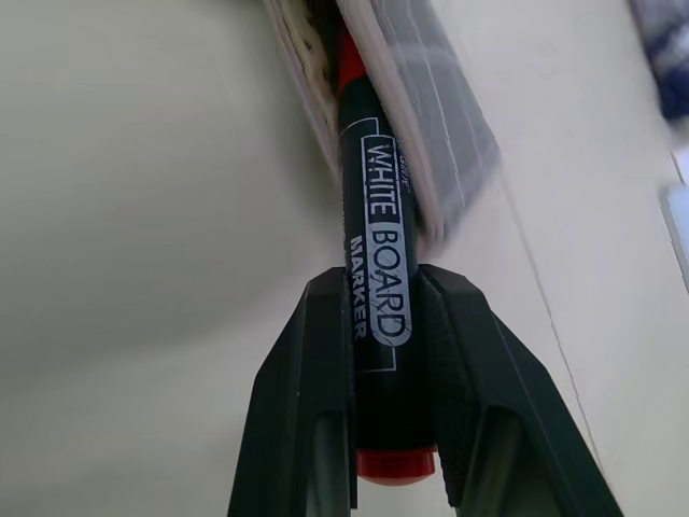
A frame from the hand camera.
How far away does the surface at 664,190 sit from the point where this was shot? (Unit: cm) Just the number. 43
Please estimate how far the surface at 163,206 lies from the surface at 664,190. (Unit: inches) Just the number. 19
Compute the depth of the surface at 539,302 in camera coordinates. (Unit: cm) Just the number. 23
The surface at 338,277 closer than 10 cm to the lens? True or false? True
